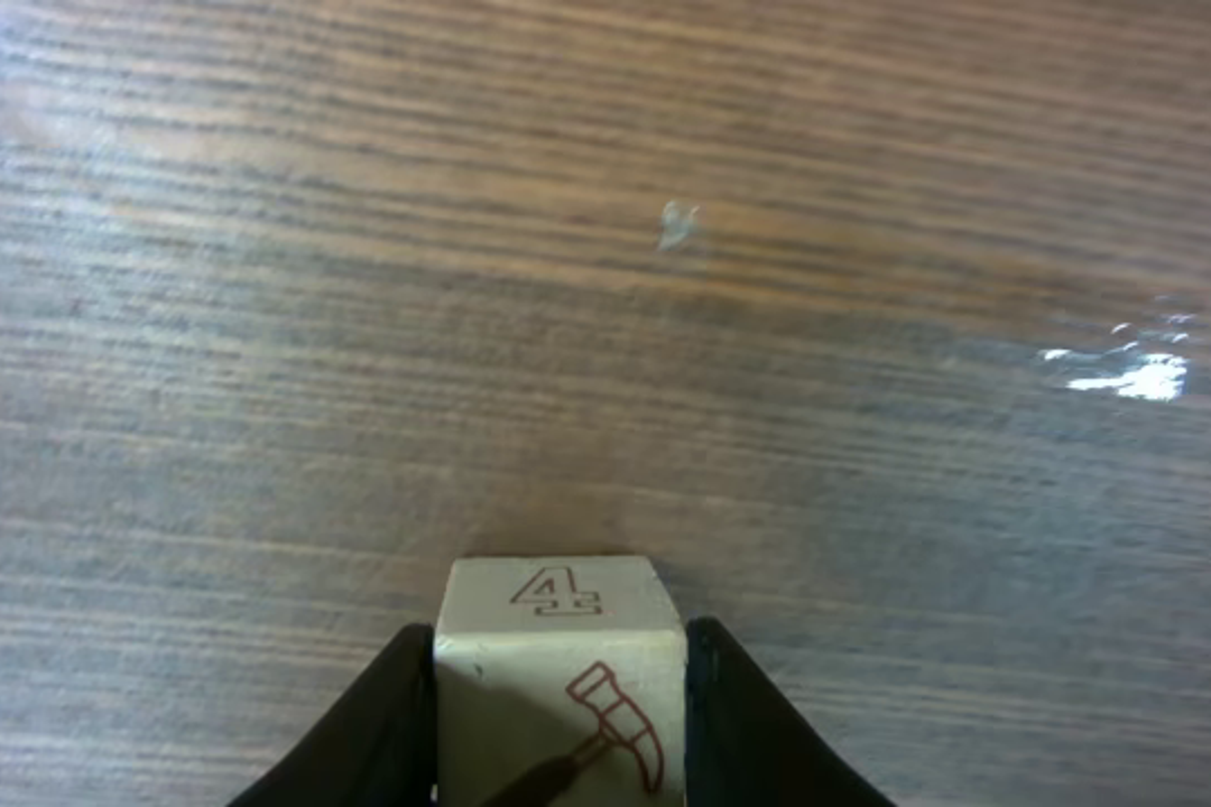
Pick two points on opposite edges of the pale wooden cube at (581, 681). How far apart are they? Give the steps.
True size ~ 2.8 cm
Edges: (438, 681), (682, 681)
Apparent size = 682 - 438 = 244 px
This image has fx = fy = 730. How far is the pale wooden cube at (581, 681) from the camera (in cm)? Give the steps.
Depth = focal length * true size / apparent size = 730 * 2.8 / 244 = 8.4 cm
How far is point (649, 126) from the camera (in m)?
0.110
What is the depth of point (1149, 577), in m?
0.124
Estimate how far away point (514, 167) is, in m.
0.110
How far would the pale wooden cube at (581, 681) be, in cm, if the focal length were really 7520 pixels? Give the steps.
Depth = focal length * true size / apparent size = 7520 * 2.8 / 244 = 86.3 cm
